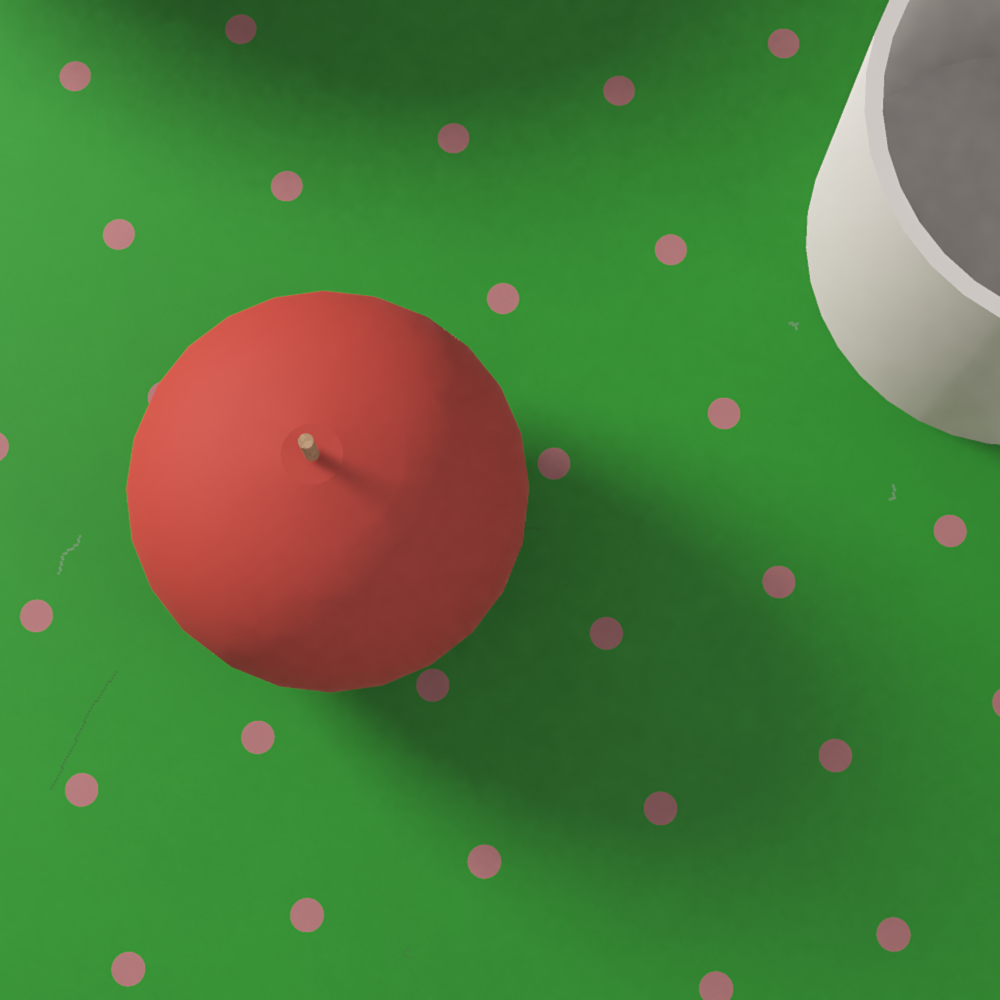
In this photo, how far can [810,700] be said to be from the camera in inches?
16.38

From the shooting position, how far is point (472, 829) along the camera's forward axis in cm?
41.2

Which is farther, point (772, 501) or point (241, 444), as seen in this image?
point (772, 501)

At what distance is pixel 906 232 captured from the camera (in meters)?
0.355

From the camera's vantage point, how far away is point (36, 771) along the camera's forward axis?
0.415m

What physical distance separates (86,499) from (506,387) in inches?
3.35

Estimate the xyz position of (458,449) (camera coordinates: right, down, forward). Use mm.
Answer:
(-7, -9, 366)

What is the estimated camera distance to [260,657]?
1.220 ft

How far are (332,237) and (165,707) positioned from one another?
0.099m

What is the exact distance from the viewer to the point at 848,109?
38.3 centimetres

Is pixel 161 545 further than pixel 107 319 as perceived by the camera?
No

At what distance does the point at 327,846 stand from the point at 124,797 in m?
0.040

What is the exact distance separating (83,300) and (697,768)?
5.99 inches

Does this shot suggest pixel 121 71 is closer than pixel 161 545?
No

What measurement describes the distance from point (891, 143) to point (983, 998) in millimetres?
167

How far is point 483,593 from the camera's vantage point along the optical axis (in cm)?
37.8

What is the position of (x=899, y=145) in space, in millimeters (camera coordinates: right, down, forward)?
(80, -71, 432)

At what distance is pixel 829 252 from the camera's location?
407 millimetres

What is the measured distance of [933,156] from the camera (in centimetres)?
43.1

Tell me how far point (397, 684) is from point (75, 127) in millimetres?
131

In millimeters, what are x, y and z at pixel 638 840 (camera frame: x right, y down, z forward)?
(26, 65, 412)
